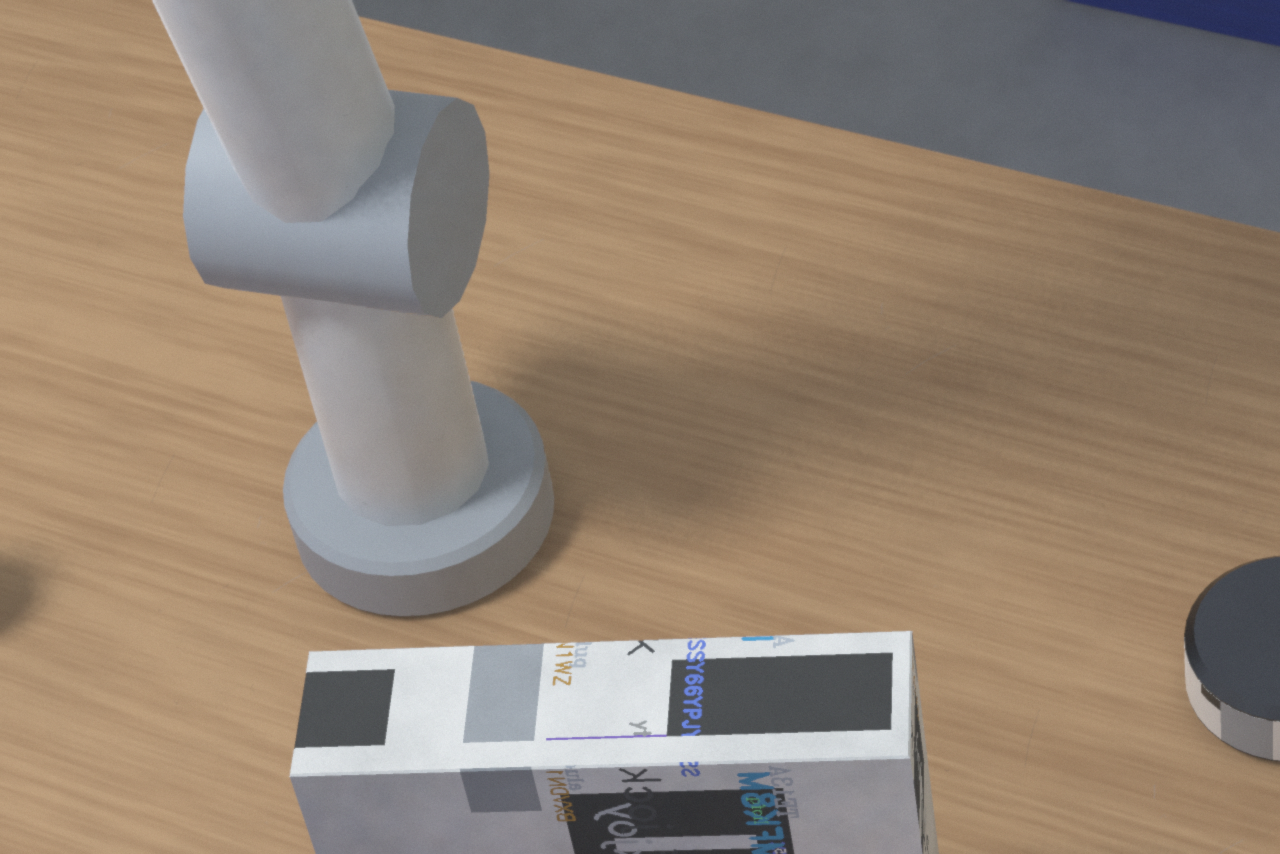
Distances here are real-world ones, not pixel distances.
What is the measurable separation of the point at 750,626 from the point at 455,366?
16.6 centimetres

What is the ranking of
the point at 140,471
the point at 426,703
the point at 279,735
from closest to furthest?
the point at 426,703, the point at 279,735, the point at 140,471

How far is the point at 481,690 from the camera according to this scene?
4.277 ft

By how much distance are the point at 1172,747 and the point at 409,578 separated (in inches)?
12.89

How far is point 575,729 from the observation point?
1.286 metres

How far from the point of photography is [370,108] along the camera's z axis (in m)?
1.368

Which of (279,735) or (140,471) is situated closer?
(279,735)

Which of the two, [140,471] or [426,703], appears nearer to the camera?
[426,703]

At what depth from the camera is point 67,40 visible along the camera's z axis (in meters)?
1.836

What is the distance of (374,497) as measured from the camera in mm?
1524

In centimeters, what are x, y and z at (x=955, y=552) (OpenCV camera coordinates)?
(13.4, 5.3, 153.0)

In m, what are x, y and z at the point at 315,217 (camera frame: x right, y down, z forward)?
(-0.126, -0.081, 1.391)

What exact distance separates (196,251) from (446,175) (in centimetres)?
10.4

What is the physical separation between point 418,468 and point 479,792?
250 mm

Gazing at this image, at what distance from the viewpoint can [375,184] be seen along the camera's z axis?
138.5cm

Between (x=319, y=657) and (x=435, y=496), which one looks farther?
(x=435, y=496)

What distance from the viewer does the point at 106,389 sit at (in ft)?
5.455

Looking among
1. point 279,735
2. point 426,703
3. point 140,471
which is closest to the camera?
point 426,703

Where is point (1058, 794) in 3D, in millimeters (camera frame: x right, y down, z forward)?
(167, 147, 1439)

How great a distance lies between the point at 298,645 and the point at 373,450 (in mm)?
101

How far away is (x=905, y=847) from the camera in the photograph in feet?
4.260

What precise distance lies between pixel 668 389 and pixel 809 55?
4.894ft

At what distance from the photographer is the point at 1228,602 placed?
1448 mm
